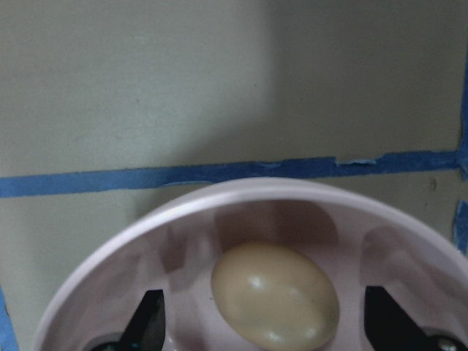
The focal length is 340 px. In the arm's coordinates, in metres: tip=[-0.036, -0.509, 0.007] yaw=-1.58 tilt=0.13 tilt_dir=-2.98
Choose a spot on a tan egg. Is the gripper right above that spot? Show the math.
Tan egg: at (277, 296)
Going straight down, the gripper lands at: (262, 298)
Gap right in the image: about 0.004 m
Gap up in the image: about 0.015 m
Image right, in the arm's axes = (cos(yaw), sin(yaw)) = (cos(-1.58), sin(-1.58)) = (-0.009, -1.000)
Image up, in the arm's axes = (-sin(yaw), cos(yaw)) = (1.000, -0.009)
Move = gap right * image right + gap up * image up = 0.004 * (-0.009, -1.000) + 0.015 * (1.000, -0.009) = (0.015, -0.004) m
Target = tip + move = (-0.036, -0.509) + (0.015, -0.004) = (-0.021, -0.513) m
Length of the move = sqrt(0.015^2 + (-0.004)^2) = 0.016 m
Lined up (within 0.02 m)? 0.016 < 0.02, so yes
